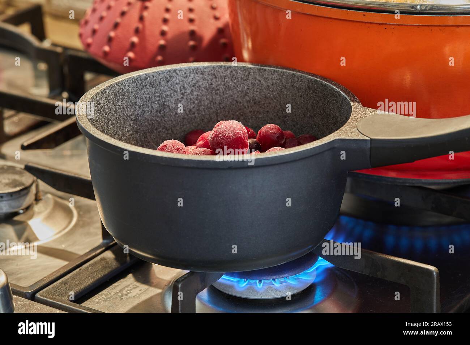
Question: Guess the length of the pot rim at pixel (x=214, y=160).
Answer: 16.3 centimeters.

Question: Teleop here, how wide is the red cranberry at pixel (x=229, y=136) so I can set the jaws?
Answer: 2.4 centimeters.

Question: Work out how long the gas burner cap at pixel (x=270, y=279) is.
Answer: 6.5 centimeters.

